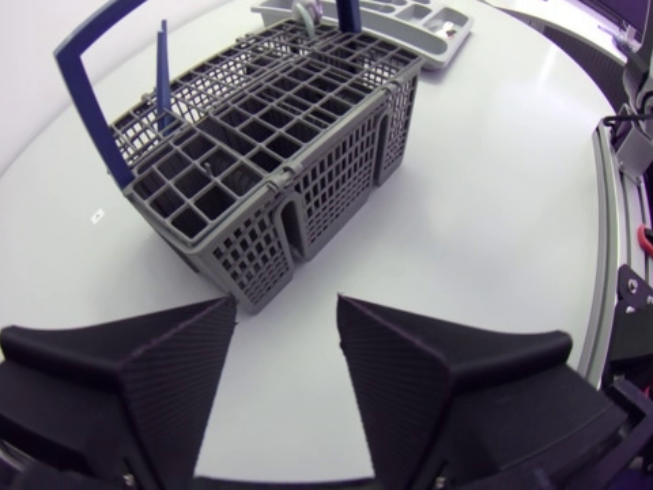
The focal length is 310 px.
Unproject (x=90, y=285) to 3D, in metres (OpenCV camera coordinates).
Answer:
(-0.233, 0.046, 0.242)

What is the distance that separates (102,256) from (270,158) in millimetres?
233

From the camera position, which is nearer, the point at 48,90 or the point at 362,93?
the point at 362,93

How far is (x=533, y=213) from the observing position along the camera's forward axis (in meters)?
0.27

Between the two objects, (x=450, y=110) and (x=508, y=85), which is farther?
(x=508, y=85)

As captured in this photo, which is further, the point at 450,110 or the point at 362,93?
the point at 450,110

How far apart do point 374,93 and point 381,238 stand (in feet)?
0.41

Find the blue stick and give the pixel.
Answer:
(163, 68)

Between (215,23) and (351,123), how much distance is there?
1.979ft

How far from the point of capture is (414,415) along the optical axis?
0.184 feet

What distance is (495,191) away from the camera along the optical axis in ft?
0.93

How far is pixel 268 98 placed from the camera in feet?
0.57

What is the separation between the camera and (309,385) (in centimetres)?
20.7

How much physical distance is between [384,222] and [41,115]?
66.5 centimetres

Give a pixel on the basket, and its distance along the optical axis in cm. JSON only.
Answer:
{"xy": [270, 155], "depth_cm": 15.1}

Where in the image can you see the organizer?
[415,21]

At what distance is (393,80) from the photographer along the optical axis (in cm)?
18.0

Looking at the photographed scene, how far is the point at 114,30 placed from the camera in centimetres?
41.9

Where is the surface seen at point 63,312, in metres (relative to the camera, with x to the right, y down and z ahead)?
(-0.264, 0.077, 0.225)

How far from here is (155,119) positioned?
6.69 inches
